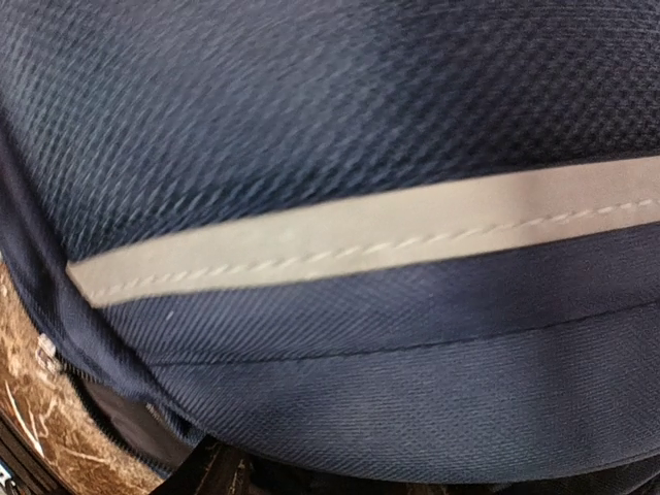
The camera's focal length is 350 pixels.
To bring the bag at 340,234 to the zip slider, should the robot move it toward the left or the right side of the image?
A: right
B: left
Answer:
B
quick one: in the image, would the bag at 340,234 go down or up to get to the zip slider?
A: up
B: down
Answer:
B
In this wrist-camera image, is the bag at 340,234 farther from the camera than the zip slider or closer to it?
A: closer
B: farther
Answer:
A
